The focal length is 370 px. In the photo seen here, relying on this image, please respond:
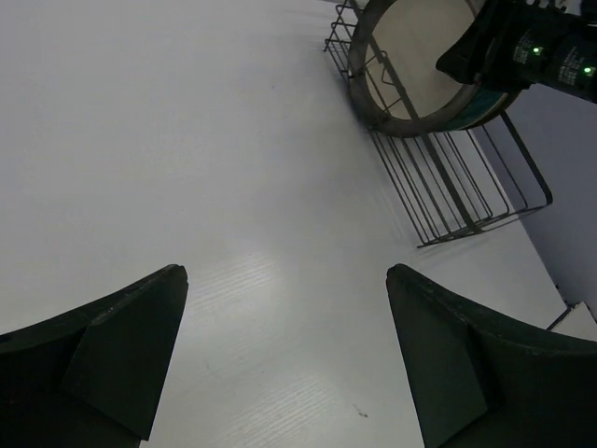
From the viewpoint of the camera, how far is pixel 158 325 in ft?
0.395

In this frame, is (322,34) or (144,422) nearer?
(144,422)

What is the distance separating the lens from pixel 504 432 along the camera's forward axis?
0.071m

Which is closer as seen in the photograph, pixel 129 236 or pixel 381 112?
pixel 129 236

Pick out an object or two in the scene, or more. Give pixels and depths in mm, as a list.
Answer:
- cream plate (420, 66): 497 mm
- bare table (285, 271): 410 mm

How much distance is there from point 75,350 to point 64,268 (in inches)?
10.74

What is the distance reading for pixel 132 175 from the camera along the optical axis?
0.363 metres

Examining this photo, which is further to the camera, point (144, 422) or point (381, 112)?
point (381, 112)

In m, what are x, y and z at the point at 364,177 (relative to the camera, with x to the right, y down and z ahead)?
(0.092, -0.075, 0.533)

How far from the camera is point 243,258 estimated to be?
0.390m

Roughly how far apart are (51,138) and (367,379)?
0.406m

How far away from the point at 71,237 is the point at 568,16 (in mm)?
495

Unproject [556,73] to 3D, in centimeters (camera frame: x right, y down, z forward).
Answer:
(23.8, -14.6, 33.7)

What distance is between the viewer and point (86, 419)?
0.081m

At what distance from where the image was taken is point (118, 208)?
344 millimetres

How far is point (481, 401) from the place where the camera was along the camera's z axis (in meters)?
0.075

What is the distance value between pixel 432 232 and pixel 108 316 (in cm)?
49.4

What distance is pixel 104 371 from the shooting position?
0.290 ft
